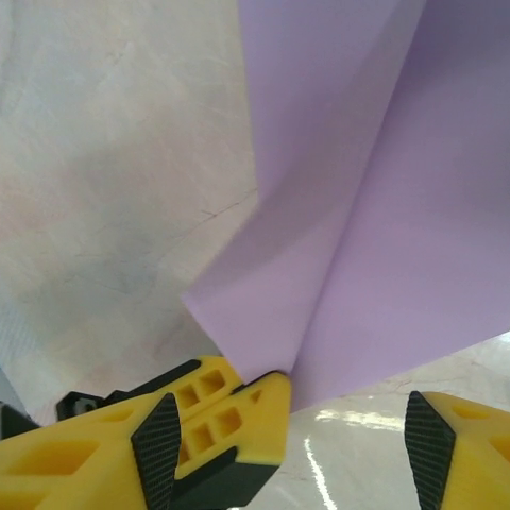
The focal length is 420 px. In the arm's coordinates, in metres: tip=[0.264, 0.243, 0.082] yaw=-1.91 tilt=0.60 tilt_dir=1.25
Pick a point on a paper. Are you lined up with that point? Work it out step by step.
Paper: pixel (343, 289)
Where the gripper would land if lowered straight down: (408, 277)
Offset right in the picture ≈ -0.025 m
Offset up in the picture ≈ -0.013 m
Picture right, in the arm's axes = (cos(yaw), sin(yaw)) = (cos(-1.91), sin(-1.91)) = (-0.333, -0.943)
Picture up, in the arm's axes = (-sin(yaw), cos(yaw)) = (0.943, -0.333)
Move = offset right × picture right + offset up × picture up = -0.025 × (-0.333, -0.943) + (-0.013) × (0.943, -0.333) = (-0.004, 0.028) m
Goal = tip + move = (0.264, 0.243) + (-0.004, 0.028) = (0.260, 0.271) m
Distance to move = √((-0.004)² + 0.028²) = 0.028 m
Lined up (within 0.02 m)? 0.028 ≥ 0.02, so no
